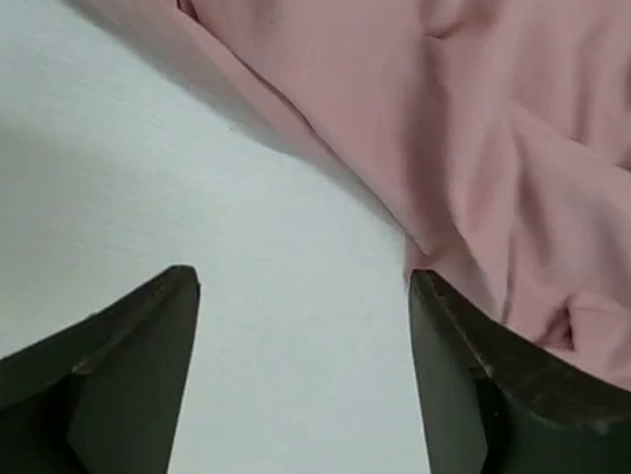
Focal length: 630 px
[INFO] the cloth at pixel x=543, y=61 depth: 392mm.
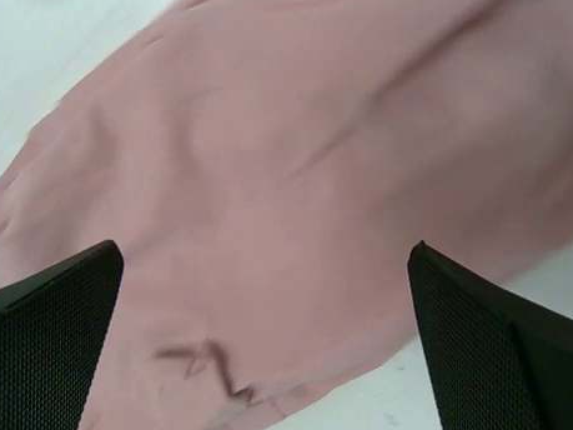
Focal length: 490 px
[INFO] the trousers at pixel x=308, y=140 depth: 252mm.
